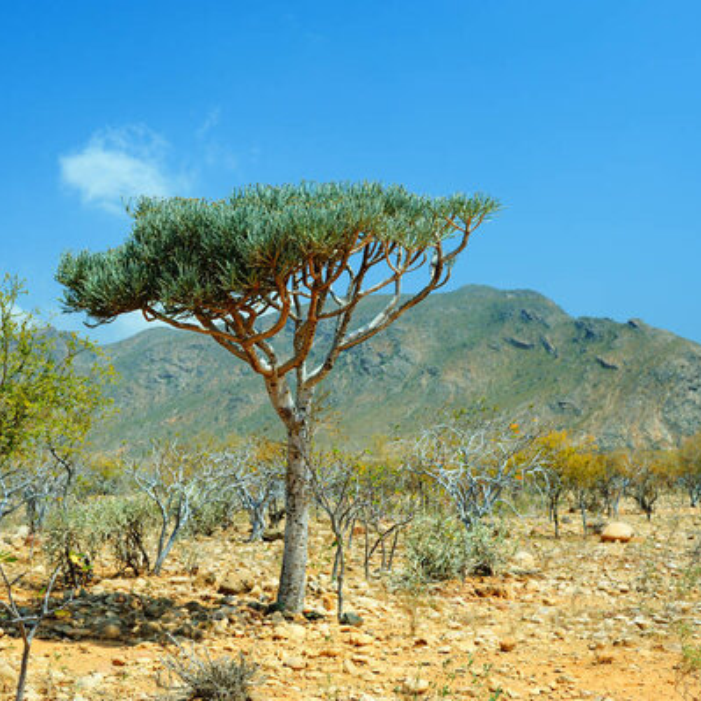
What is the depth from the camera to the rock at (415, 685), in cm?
714.8
